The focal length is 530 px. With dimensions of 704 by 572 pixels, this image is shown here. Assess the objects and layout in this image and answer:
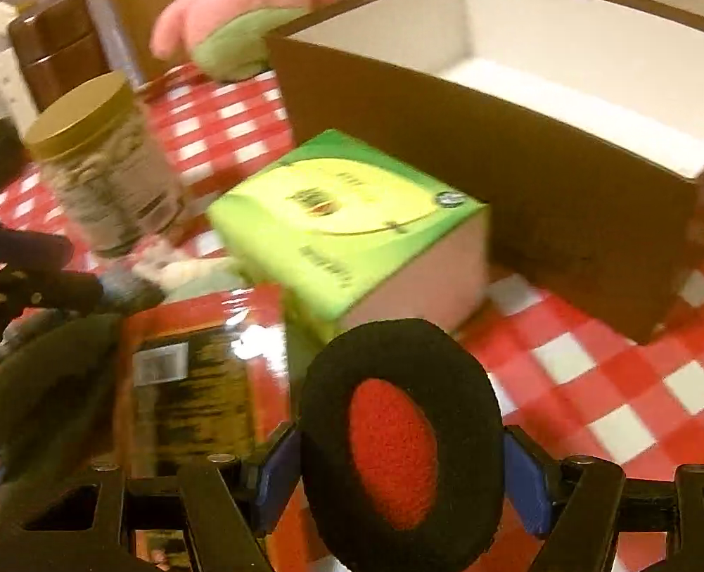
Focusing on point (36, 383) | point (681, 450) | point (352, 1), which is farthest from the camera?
point (352, 1)

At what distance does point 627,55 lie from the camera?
1.279 ft

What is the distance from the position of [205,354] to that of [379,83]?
19.2 centimetres

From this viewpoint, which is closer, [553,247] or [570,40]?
[553,247]

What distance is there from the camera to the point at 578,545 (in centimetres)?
6.7

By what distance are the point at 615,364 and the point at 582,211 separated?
0.291ft

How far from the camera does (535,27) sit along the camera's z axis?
45.2cm

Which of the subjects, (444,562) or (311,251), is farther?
(311,251)

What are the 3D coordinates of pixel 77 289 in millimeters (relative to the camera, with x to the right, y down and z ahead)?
(-131, 0, 227)

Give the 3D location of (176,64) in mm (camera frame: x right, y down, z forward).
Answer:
(-263, -326, 700)

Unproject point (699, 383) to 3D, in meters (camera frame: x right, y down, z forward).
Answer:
(0.190, 0.053, 0.241)

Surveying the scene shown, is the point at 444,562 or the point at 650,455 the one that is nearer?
the point at 444,562

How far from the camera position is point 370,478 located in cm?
14.7

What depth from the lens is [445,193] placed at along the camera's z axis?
0.851ft

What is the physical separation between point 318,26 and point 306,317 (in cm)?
28.7

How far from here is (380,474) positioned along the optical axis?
0.15 meters

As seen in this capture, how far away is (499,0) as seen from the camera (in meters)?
0.46

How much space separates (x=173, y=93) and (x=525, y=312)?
21.45 inches

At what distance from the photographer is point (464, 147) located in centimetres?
28.9

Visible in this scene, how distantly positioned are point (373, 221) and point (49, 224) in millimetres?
405

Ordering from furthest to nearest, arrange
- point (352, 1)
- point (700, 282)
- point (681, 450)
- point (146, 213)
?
point (352, 1) → point (146, 213) → point (700, 282) → point (681, 450)

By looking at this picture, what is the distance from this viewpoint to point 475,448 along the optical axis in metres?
0.14

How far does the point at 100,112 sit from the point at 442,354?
29.7 centimetres
